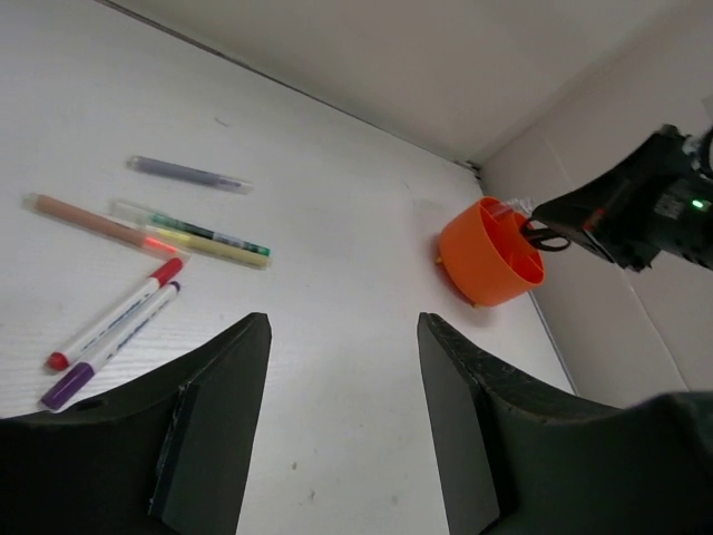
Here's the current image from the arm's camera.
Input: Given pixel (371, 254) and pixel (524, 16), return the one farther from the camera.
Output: Pixel (524, 16).
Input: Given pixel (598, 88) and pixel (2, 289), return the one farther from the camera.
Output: Pixel (598, 88).
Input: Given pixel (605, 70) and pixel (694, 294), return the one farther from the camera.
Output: Pixel (605, 70).
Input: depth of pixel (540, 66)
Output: 743mm.
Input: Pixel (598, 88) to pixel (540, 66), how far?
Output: 151mm.
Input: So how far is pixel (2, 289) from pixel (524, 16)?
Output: 717mm.
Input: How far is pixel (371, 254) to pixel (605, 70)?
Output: 609mm.
